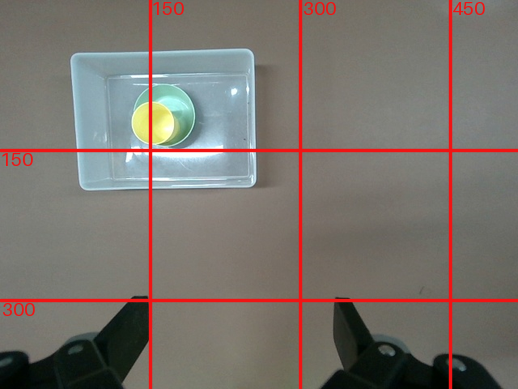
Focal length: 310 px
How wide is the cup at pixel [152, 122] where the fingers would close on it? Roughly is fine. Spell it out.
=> three inches
